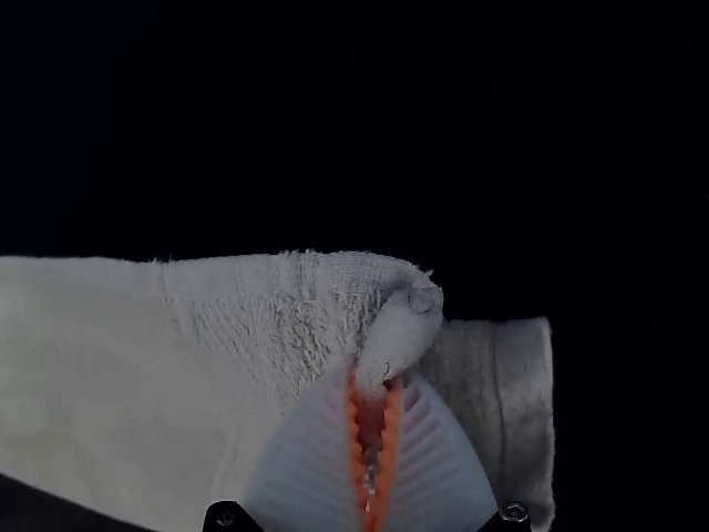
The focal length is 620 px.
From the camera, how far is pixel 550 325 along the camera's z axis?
0.207 meters
